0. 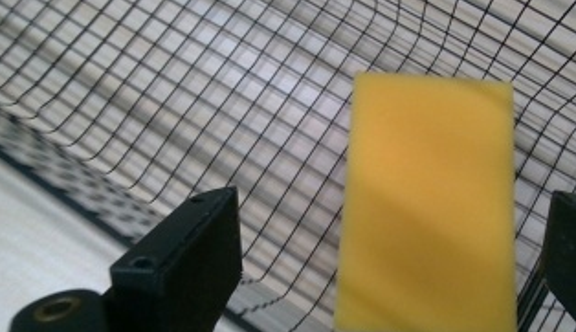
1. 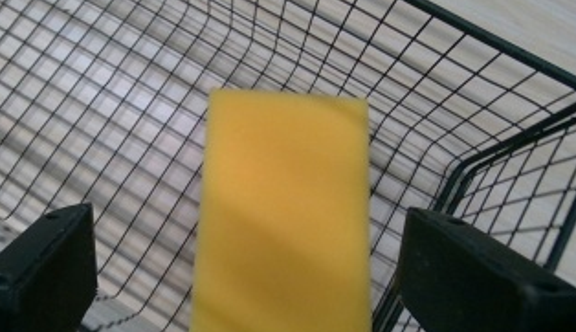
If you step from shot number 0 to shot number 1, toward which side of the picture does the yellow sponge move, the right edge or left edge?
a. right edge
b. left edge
b
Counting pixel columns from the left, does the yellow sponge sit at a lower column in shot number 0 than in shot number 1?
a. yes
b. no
b
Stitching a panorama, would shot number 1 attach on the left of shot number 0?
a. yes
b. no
b
